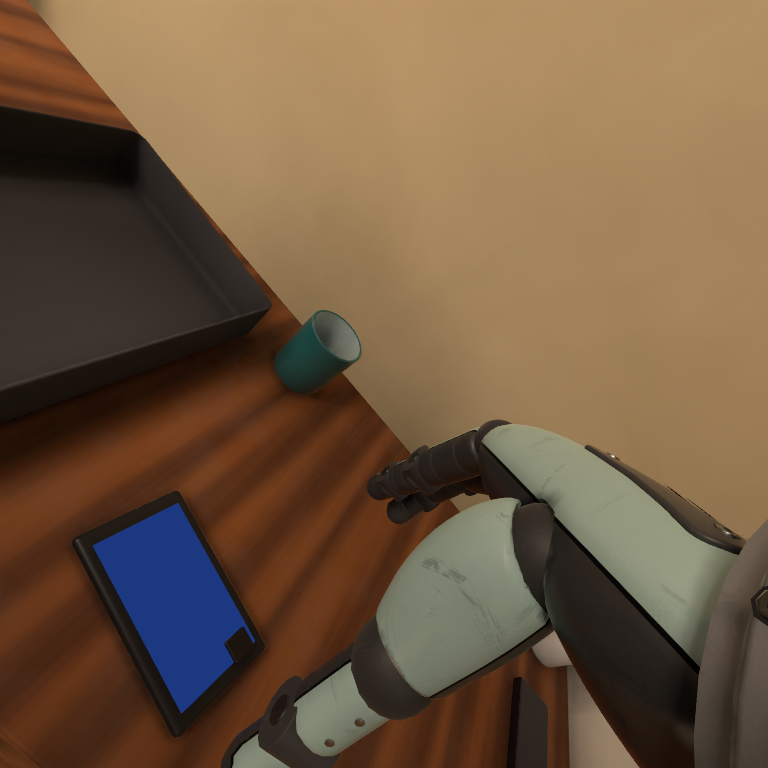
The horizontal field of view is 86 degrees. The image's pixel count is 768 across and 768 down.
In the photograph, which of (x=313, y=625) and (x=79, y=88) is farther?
(x=79, y=88)

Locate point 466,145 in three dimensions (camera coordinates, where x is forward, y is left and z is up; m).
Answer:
(0.592, -0.119, 0.345)

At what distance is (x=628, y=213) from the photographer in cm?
55.9

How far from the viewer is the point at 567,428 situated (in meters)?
0.715

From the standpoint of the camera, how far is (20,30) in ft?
1.428

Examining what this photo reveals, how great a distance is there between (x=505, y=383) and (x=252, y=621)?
0.555 meters

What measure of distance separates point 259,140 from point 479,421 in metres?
0.627

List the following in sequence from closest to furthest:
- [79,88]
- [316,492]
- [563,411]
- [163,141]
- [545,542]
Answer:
[545,542] → [316,492] → [79,88] → [563,411] → [163,141]

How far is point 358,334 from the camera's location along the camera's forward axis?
78.4cm

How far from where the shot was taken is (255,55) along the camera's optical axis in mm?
642

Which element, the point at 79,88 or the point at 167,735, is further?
the point at 79,88

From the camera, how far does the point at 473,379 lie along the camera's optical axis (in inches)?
29.10

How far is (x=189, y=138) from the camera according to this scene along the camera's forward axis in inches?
29.10

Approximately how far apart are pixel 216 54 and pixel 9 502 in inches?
29.08

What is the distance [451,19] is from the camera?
0.539 metres

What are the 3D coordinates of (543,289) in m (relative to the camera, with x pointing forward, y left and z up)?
(0.636, -0.248, 0.147)

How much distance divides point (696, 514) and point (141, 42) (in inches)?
38.91

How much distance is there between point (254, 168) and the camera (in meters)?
0.719

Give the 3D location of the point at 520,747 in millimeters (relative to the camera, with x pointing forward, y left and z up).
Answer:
(398, -133, -353)

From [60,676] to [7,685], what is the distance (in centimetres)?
2.1

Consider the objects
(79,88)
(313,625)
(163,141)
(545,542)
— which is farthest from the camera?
(163,141)

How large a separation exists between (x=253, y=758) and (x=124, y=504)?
9.38 inches

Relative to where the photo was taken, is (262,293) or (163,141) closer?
(262,293)
